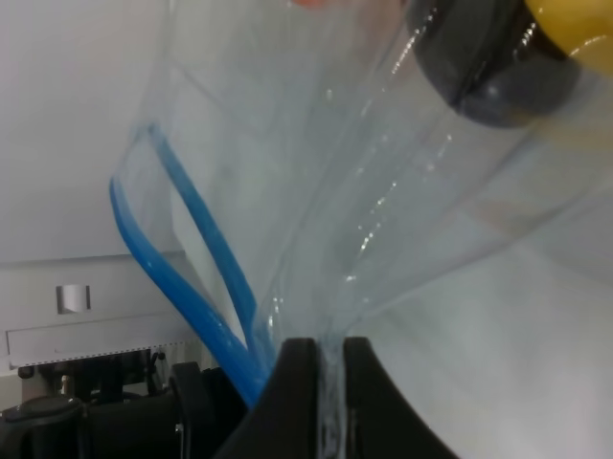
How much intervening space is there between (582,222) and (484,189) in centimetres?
4.3

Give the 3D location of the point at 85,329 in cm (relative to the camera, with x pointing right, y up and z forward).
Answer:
(-65.1, -28.6, 173.0)

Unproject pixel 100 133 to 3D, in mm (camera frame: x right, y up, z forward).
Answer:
(-294, 144, 837)

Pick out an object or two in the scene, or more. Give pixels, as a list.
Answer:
- blue strip (223, 255)

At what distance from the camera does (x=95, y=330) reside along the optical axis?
68.38 inches

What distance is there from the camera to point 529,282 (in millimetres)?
215

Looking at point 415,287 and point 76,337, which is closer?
point 415,287

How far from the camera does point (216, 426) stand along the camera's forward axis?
61.4 centimetres

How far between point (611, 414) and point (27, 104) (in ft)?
2.743

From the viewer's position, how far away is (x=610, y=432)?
0.088m

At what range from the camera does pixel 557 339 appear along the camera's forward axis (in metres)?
0.202

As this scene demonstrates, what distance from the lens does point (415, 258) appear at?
0.269 m

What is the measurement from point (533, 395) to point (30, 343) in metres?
1.841

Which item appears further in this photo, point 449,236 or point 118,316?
point 118,316

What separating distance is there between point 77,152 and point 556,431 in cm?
84.8

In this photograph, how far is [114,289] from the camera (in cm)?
166.7

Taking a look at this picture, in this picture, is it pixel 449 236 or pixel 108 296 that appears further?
pixel 108 296

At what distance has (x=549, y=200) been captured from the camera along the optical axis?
208 mm
